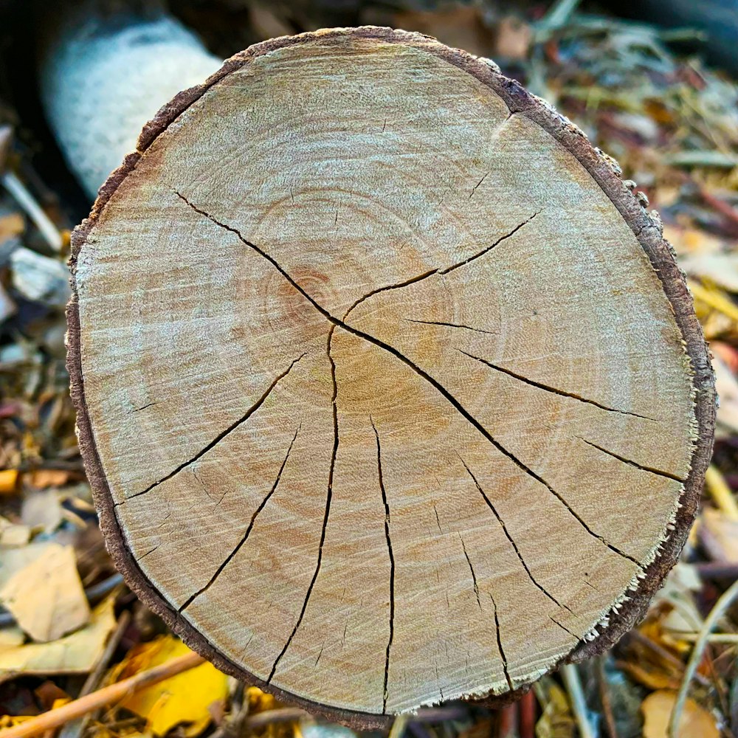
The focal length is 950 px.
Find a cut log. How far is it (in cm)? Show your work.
Location: (384, 378)
Opposite edges: (234, 58), (528, 683)
Size in pixels = √((528 - 234)² + (683 - 58)²) = 691 px
Physical size ≈ 17.0 cm
Depth = focal length × physical size / size in pixels = 950 × 17.0 / 691 = 23.4 cm
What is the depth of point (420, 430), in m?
0.233
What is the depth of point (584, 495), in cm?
23.6
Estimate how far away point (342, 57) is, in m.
0.233
